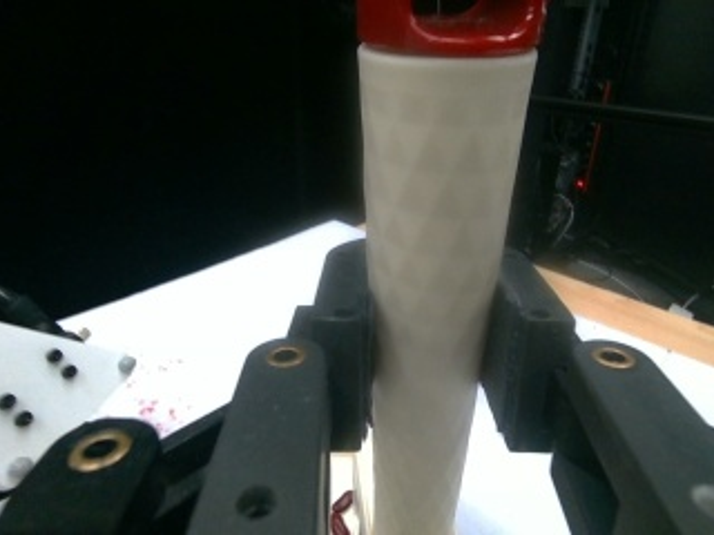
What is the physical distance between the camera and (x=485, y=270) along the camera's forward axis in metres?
0.08

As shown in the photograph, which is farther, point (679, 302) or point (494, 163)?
point (679, 302)

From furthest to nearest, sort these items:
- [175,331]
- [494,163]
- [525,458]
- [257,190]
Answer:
[257,190], [175,331], [525,458], [494,163]

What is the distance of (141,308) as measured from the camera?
448 millimetres

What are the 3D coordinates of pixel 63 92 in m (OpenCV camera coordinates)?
(-0.536, -0.321, 0.912)

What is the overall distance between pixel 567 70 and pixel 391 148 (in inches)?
77.72

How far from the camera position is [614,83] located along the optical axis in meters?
1.71

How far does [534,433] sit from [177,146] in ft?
3.79

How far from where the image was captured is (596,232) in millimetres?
1856

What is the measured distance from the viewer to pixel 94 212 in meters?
1.01

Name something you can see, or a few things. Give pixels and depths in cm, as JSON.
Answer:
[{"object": "white brush handle", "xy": [447, 224], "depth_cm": 7.3}]

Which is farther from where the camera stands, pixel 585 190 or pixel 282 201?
pixel 585 190

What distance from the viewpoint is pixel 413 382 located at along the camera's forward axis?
0.292ft

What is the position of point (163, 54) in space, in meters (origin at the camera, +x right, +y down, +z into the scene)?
(-0.399, -0.443, 1.024)

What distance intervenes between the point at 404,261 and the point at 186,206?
1.18 meters

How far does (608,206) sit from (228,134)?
1399 millimetres

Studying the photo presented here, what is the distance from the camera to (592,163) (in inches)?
70.33

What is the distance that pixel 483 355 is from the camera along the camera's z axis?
0.300 ft
